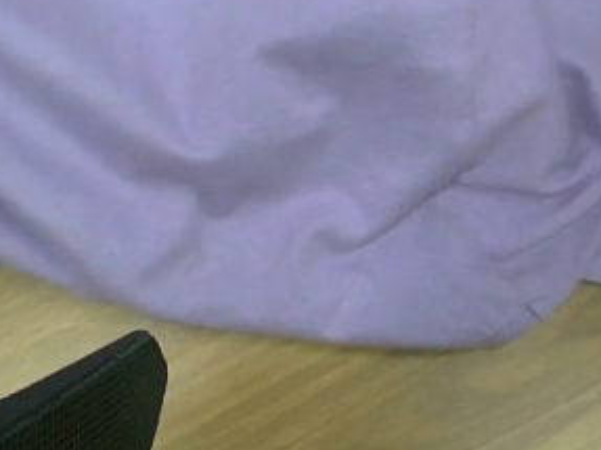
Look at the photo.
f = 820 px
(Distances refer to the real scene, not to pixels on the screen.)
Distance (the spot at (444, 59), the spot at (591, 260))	99 mm
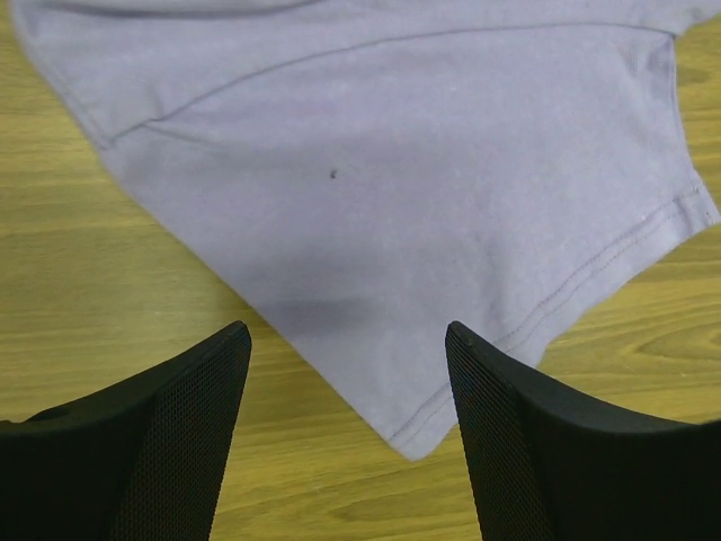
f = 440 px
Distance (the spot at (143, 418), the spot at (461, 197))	150 mm
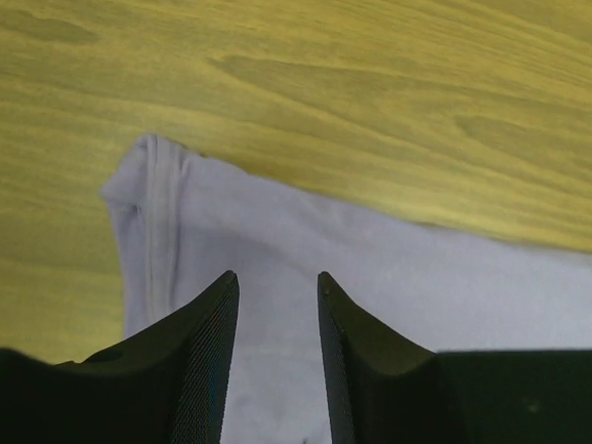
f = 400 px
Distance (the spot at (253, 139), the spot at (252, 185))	21 mm
